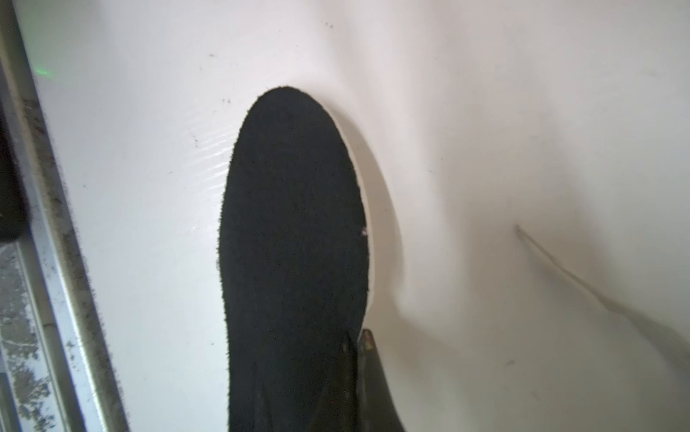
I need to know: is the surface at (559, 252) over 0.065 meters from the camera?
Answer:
Yep
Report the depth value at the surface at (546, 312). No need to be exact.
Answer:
12 centimeters
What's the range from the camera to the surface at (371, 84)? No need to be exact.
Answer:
12 centimeters
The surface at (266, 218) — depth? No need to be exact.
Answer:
12 centimeters
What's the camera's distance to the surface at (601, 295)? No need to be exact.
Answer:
12 centimeters
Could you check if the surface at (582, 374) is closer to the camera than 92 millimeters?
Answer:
Nope
